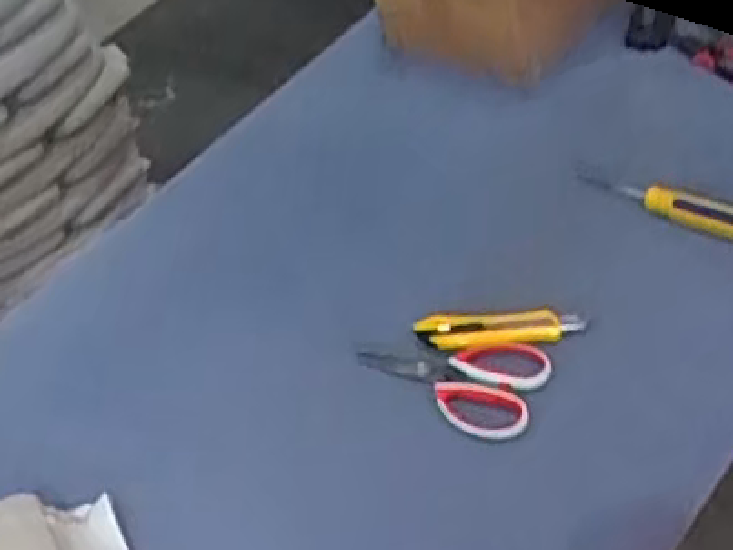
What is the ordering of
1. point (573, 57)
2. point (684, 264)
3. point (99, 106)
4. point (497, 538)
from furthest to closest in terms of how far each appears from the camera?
point (99, 106) > point (573, 57) > point (684, 264) > point (497, 538)

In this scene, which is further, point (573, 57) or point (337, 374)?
point (573, 57)

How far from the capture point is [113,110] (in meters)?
1.994

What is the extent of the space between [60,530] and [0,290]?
1.299 metres

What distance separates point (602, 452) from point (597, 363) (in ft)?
0.285

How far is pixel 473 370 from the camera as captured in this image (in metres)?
0.971

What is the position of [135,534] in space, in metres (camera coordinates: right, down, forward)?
(-0.228, 0.256, 1.034)

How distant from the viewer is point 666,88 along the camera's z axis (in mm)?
1399

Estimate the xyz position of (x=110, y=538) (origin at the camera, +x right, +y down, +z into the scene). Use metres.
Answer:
(-0.237, 0.243, 0.970)

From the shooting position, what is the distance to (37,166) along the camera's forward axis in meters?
1.956

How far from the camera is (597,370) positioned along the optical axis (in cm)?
96.1

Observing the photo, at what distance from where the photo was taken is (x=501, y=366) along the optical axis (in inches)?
37.89

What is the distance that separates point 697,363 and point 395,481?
296mm

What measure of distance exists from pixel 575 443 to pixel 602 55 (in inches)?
22.72

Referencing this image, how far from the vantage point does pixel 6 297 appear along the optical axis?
217.2 cm

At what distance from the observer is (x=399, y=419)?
0.960 metres

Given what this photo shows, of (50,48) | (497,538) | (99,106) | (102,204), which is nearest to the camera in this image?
(497,538)

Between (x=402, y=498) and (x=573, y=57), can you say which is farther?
(x=573, y=57)

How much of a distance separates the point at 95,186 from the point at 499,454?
56.25 inches

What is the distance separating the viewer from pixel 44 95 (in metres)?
1.818

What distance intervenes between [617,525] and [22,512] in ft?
1.734

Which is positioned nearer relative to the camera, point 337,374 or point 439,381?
point 439,381

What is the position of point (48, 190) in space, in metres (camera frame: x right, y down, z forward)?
(-0.618, -0.164, 2.039)
